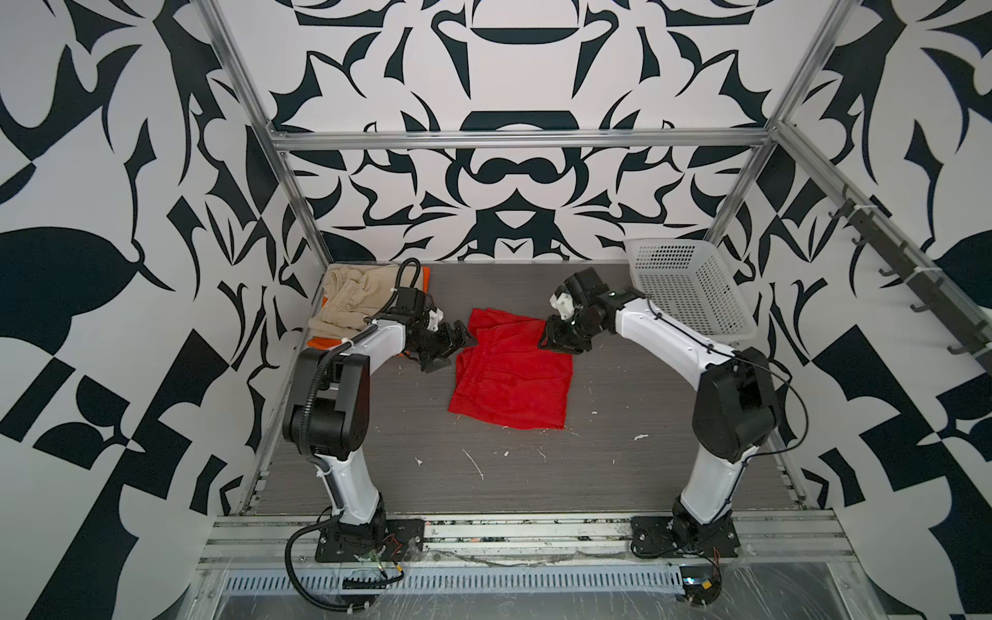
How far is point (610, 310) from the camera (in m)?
0.650
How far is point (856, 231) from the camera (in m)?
0.705
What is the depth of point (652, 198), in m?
1.121
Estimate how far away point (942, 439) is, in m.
0.597
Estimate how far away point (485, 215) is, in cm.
115.5
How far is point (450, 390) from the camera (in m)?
0.951
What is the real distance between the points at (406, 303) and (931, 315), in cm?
86.4
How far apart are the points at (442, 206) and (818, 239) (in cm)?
90.1
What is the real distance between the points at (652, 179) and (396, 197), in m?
0.711
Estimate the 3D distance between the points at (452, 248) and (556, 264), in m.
0.345
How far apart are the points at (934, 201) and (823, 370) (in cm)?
36.0
